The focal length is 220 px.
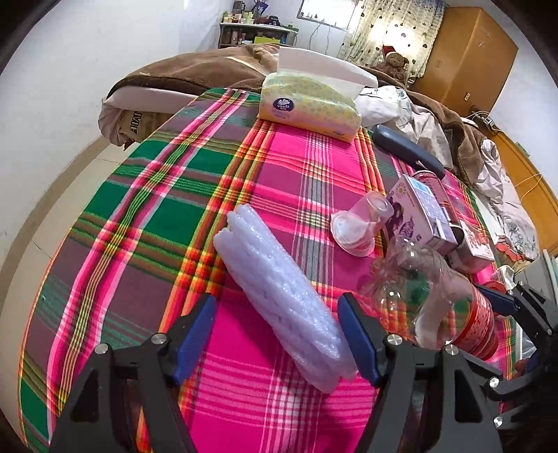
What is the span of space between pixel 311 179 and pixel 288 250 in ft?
0.285

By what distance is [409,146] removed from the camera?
276 millimetres

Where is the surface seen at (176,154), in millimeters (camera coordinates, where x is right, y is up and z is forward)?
(-98, 86, 184)

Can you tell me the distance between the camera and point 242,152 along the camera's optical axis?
204mm

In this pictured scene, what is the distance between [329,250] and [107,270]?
0.162m

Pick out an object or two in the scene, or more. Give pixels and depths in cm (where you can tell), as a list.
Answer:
- bottle (435, 299)
- purple carton (422, 212): 13.4 cm
- small clear cup (362, 223)
- cloth (146, 216): 13.9 cm
- white foam roll (279, 299): 10.3 cm

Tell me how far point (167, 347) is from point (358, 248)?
0.481ft

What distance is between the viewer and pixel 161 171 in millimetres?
168

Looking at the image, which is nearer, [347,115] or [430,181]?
[430,181]

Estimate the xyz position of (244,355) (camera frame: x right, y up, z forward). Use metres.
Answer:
(-0.017, -0.064, 0.107)

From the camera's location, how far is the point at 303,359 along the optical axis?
3.85 inches

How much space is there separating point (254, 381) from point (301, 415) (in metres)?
0.036

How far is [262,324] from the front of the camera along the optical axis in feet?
0.393

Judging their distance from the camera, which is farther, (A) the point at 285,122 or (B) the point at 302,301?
(A) the point at 285,122

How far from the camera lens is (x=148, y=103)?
359 millimetres

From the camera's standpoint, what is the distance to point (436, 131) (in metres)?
0.558

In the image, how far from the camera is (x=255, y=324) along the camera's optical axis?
4.67 inches

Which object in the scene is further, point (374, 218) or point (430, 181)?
point (430, 181)
